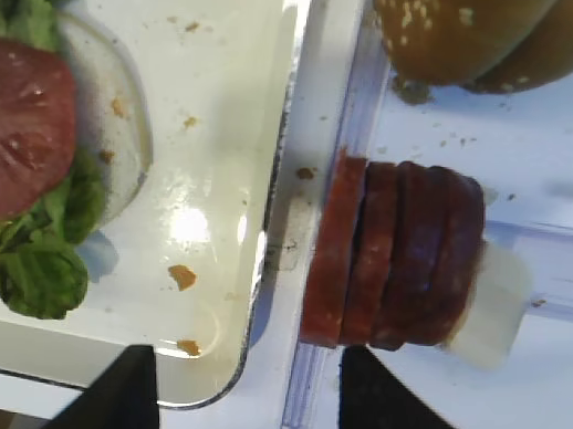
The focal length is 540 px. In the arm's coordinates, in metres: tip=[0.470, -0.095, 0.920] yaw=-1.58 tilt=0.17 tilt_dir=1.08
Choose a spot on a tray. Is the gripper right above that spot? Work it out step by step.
Tray: at (214, 53)
Going straight down, the gripper lands at: (286, 225)
Gap right in the picture ≈ -0.029 m
Gap up in the picture ≈ 0.067 m
Picture right, in the arm's axes = (cos(yaw), sin(yaw)) = (cos(-1.58), sin(-1.58)) = (-0.009, -1.000)
Picture up, in the arm's axes = (-sin(yaw), cos(yaw)) = (1.000, -0.009)
Move = gap right × picture right + gap up × picture up = -0.029 × (-0.009, -1.000) + 0.067 × (1.000, -0.009) = (0.067, 0.028) m
New position = tip + move = (0.470, -0.095) + (0.067, 0.028) = (0.537, -0.067) m
Length of the move = √(0.067² + 0.028²) = 0.073 m
Lined up (within 0.02 m)? 0.073 ≥ 0.02, so no
